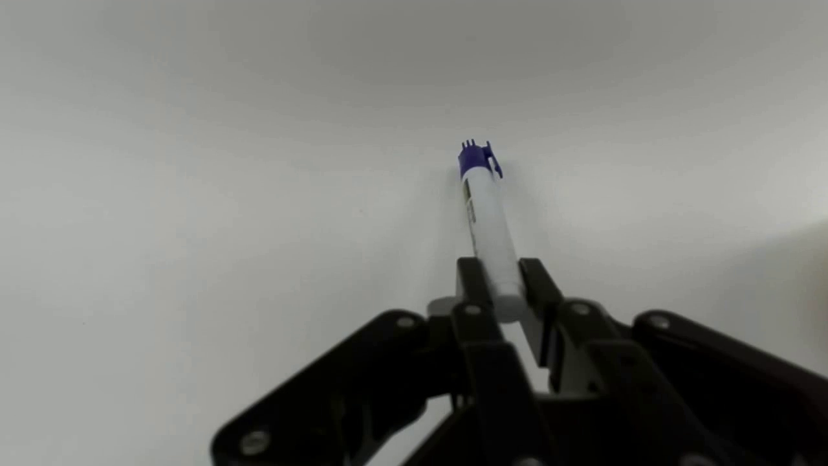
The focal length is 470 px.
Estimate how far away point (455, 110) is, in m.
0.283
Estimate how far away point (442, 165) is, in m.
0.274
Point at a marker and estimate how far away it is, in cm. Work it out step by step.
Location: (493, 244)
Opposite edges: (471, 234), (507, 227)
Span in the image = √((507 - 471)² + (234 - 227)²) = 37 px
Physical span ≈ 1.4 cm
Distance = focal length · physical span / span in the image = 470 · 1.4 / 37 = 17.8 cm
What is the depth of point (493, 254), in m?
0.168
